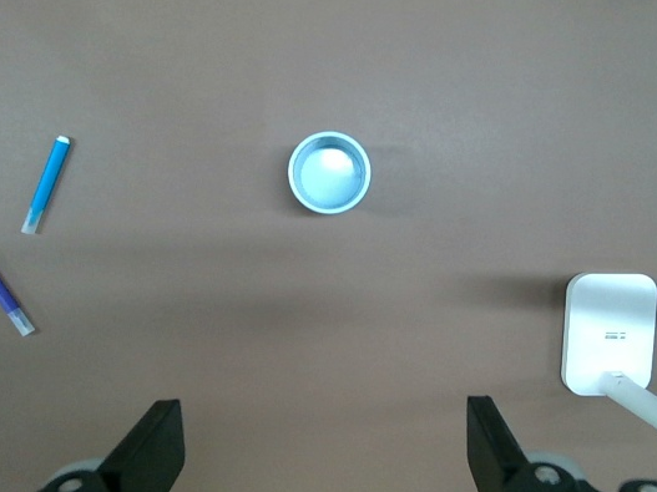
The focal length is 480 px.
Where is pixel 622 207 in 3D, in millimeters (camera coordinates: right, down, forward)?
(396, -52, 621)

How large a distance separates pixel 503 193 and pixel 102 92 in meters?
0.53

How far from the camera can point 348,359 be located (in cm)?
65.7

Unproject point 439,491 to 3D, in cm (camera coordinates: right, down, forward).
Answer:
(15.7, 34.6, 68.0)

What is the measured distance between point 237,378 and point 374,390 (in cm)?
18.6

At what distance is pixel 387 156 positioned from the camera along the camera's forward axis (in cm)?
61.9

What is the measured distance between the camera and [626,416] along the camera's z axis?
0.66 meters

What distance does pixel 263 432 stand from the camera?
0.67 m

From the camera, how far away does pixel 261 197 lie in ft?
2.06

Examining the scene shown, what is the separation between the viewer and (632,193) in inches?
24.34

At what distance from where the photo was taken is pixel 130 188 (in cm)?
63.1

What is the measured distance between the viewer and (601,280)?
24.34 inches

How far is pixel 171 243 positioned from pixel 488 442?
57.5cm

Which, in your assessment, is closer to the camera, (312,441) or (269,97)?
(269,97)

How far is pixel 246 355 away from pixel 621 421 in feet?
1.75

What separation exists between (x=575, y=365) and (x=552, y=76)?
38.6 centimetres

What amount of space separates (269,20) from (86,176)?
0.31 metres

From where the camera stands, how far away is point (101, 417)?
0.67 metres

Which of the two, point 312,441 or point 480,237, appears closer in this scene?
point 480,237

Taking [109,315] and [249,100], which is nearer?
[249,100]

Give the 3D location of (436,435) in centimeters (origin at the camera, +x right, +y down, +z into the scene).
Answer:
(15.1, 26.3, 66.9)
